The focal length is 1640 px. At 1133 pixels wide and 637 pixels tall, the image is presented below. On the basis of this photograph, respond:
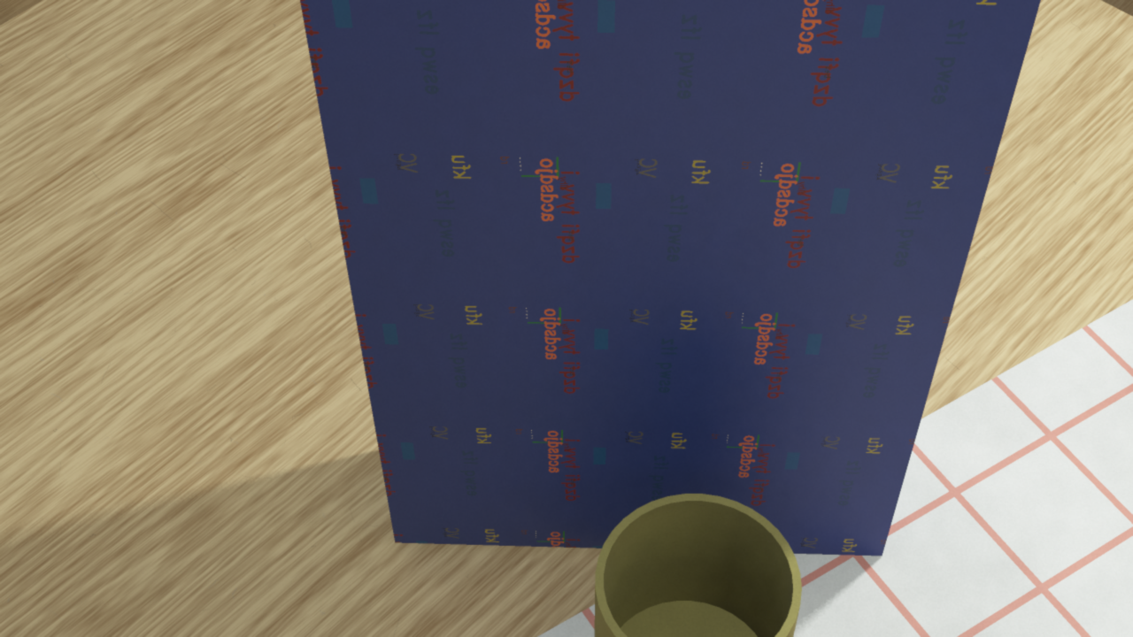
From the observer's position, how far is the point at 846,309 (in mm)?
546

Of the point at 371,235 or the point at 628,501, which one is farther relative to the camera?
the point at 628,501

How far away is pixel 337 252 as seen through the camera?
77.9 cm

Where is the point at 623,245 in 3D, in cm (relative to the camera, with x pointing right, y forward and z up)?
(1.8, 52.4, 2.3)

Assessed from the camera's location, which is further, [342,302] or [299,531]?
[342,302]

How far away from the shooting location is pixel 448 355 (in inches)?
22.59

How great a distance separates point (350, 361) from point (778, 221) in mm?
284

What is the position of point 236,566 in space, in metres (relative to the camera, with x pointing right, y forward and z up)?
(-0.135, 0.675, -0.102)

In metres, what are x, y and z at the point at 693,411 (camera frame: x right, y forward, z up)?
(0.046, 0.596, -0.034)

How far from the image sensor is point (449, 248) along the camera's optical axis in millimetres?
529

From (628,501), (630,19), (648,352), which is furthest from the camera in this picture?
(628,501)

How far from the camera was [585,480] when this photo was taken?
2.082 ft

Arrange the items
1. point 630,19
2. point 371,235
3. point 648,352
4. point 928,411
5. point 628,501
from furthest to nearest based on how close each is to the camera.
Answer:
1. point 928,411
2. point 628,501
3. point 648,352
4. point 371,235
5. point 630,19

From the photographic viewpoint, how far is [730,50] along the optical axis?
0.458 m

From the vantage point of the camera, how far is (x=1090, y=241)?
78.0 cm

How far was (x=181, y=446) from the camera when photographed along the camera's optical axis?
711 mm

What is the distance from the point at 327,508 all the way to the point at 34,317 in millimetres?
177

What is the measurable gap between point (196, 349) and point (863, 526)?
30.8 cm

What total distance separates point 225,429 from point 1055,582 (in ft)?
1.167

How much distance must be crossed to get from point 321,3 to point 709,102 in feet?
0.372

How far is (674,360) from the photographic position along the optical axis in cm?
57.2

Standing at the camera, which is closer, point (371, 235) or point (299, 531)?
point (371, 235)

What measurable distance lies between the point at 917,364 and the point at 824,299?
50 mm
